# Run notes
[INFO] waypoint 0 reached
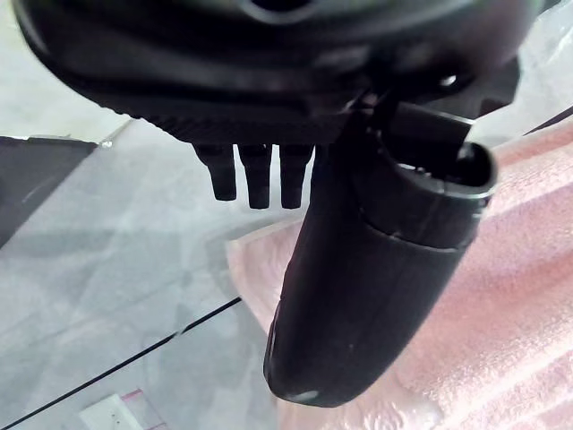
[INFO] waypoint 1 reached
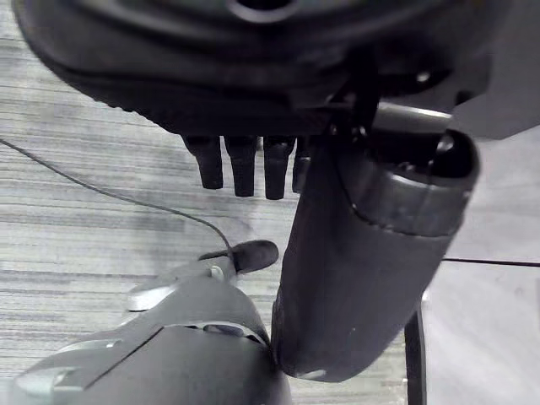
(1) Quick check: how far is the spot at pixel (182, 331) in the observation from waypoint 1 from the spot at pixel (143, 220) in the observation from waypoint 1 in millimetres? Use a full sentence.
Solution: The estimated distance from the spot at pixel (143, 220) in the observation from waypoint 1 to the spot at pixel (182, 331) in the observation from waypoint 1 is 590 millimetres.
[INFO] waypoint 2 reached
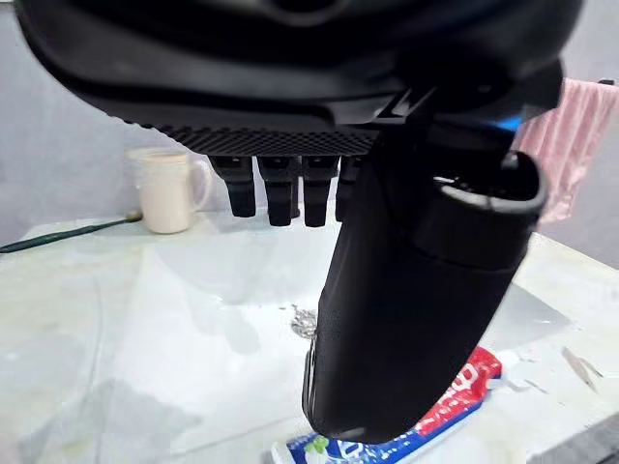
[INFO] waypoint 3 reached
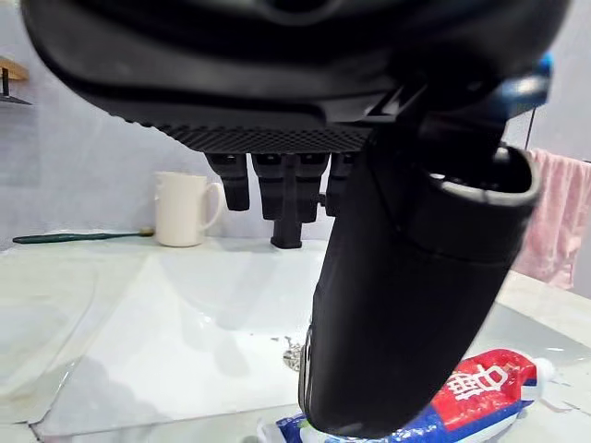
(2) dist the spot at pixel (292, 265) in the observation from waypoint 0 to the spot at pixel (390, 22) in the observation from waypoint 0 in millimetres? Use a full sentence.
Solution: The distance separating the spot at pixel (292, 265) in the observation from waypoint 0 and the spot at pixel (390, 22) in the observation from waypoint 0 is roughly 56 millimetres.
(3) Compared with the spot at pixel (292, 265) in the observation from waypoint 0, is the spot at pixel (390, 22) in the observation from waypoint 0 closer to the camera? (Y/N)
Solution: Y.
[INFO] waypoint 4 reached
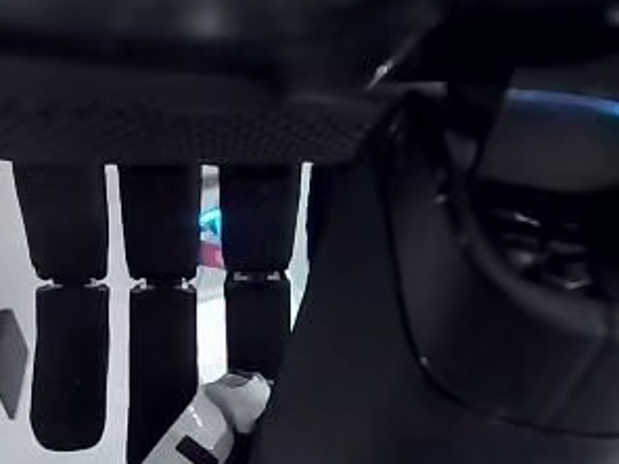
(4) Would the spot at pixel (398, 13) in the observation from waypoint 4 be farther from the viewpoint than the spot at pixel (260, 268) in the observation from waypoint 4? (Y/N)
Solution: N.
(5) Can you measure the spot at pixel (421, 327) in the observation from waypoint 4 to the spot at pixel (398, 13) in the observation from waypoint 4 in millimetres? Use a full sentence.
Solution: The actual distance between the spot at pixel (421, 327) in the observation from waypoint 4 and the spot at pixel (398, 13) in the observation from waypoint 4 is close to 23 millimetres.
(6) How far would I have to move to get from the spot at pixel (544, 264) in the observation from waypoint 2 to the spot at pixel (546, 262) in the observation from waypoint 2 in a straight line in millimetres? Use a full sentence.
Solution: The spot at pixel (544, 264) in the observation from waypoint 2 and the spot at pixel (546, 262) in the observation from waypoint 2 are 10 millimetres apart.
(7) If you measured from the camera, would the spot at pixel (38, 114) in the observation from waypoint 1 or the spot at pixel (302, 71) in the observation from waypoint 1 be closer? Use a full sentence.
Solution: Measured from the camera, the closer of the spot at pixel (38, 114) in the observation from waypoint 1 and the spot at pixel (302, 71) in the observation from waypoint 1 is the spot at pixel (302, 71) in the observation from waypoint 1.
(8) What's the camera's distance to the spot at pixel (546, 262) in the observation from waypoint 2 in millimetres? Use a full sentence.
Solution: From where the picture was taken, the spot at pixel (546, 262) in the observation from waypoint 2 is about 436 millimetres away.
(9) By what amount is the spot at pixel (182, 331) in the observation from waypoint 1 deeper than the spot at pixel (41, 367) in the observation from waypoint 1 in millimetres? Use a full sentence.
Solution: With the spot at pixel (41, 367) in the observation from waypoint 1 set to zero depth, the spot at pixel (182, 331) in the observation from waypoint 1 sits at 29 millimetres.
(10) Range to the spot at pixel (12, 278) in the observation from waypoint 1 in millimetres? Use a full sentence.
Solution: The depth of the spot at pixel (12, 278) in the observation from waypoint 1 is 567 millimetres.
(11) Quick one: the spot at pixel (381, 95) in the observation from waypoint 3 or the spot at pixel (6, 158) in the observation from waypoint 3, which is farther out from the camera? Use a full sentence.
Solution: Of the spot at pixel (6, 158) in the observation from waypoint 3 and the spot at pixel (381, 95) in the observation from waypoint 3, the one farther from the camera is the spot at pixel (6, 158) in the observation from waypoint 3.
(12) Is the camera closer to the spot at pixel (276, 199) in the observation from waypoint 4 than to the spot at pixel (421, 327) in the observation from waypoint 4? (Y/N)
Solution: N.
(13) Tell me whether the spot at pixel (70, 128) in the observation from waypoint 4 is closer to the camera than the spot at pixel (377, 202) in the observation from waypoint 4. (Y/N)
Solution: N.
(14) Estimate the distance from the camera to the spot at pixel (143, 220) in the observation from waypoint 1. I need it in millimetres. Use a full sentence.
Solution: The distance between the lens and the spot at pixel (143, 220) in the observation from waypoint 1 is 613 millimetres.
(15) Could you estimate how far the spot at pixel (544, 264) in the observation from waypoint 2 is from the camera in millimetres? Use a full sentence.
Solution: The distance from the camera to the spot at pixel (544, 264) in the observation from waypoint 2 is 430 millimetres.
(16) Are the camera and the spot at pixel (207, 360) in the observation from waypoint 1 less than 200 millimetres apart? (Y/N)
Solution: Y.
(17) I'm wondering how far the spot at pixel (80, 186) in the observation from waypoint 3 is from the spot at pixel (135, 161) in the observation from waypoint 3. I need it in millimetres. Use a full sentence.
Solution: The distance of the spot at pixel (135, 161) in the observation from waypoint 3 from the spot at pixel (80, 186) in the observation from waypoint 3 is about 100 millimetres.
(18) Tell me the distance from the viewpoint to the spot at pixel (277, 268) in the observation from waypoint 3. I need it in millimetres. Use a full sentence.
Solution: The estimated depth of the spot at pixel (277, 268) in the observation from waypoint 3 from the camera is 497 millimetres.
